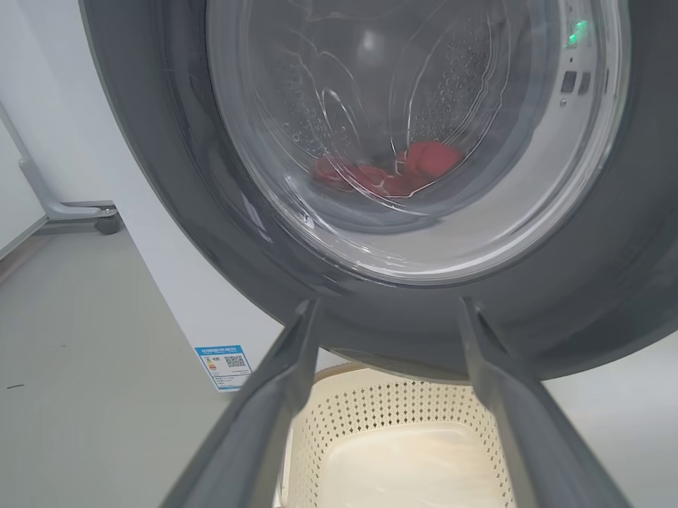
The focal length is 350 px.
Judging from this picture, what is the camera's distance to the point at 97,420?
0.463 m

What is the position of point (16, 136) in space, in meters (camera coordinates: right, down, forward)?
(-0.789, -0.288, 0.925)

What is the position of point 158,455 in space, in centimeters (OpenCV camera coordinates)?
(-22.0, 24.7, 43.4)

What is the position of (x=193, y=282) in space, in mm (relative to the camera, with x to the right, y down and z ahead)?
(-169, 34, 428)

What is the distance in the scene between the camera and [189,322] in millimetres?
466

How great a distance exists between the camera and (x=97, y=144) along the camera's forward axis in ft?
1.112

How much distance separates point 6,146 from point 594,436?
1.392 m

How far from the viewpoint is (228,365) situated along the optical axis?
511 mm

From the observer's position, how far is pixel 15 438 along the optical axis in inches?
17.27

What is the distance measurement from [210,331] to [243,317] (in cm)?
5.4

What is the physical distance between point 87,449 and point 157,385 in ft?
0.339

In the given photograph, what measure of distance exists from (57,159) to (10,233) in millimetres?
214

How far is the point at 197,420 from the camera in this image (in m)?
0.474

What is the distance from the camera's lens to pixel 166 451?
439 millimetres

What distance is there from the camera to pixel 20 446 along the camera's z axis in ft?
1.419

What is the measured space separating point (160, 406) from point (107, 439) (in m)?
0.066

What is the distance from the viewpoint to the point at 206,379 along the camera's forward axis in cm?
52.3

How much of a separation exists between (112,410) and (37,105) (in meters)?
0.798
